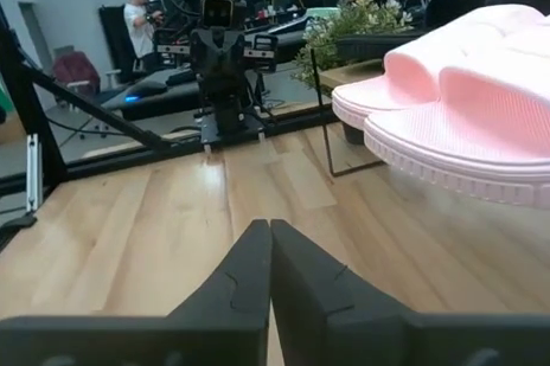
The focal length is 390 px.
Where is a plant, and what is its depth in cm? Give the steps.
Pixel: (364, 17)
Opposite edges: (296, 63), (398, 3)
Size in the image = sqrt((398 - 296)^2 + (63 - 3)^2) = 118 px
Physical size: about 16.8 cm
Depth = focal length * physical size / size in the image = 390 * 16.8 / 118 = 55.5 cm
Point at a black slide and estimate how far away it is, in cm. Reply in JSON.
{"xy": [359, 46], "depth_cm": 43.5}
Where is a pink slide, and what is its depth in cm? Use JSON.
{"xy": [403, 88], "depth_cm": 25.9}
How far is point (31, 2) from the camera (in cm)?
494.0
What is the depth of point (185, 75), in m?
1.179
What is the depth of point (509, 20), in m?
0.227
